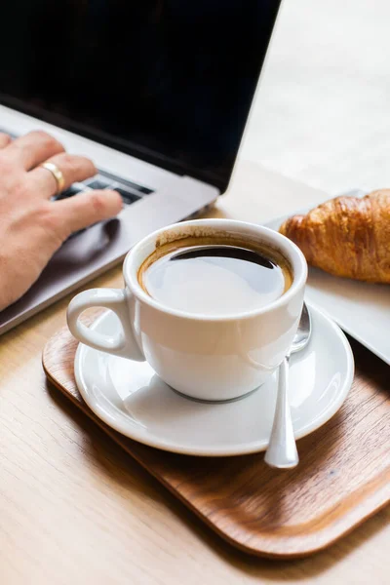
What distance separates the white saucer from the camera (meters)?
=> ~0.482 meters
How wide is the white coffee cup from the gripper's point of view (meters)?
=> ~0.092 meters
The cup handle at (100, 339): how wide (meters)?
=> ~0.036 meters
what length is the white saucer
(Unit: meters)
=> ~0.138 meters
What's the depth to the cup handle at (100, 339) (meters)?
=> ~0.506 meters
